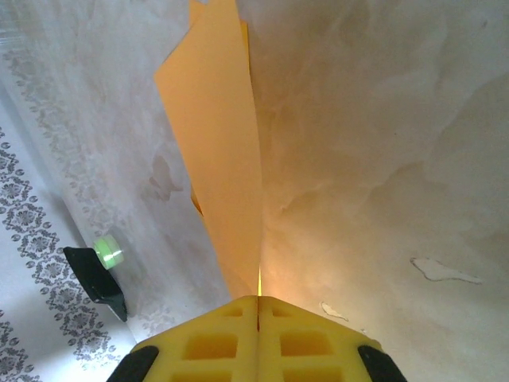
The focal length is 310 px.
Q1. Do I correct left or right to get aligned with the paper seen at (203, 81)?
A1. Left.

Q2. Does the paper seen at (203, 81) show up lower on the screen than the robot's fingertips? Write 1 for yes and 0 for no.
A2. 0.

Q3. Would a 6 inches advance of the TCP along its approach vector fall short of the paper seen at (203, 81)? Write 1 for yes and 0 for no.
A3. 0

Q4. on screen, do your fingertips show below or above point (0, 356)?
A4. Above.

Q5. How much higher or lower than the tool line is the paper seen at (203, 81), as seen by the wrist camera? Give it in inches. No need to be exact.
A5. 2 inches up.

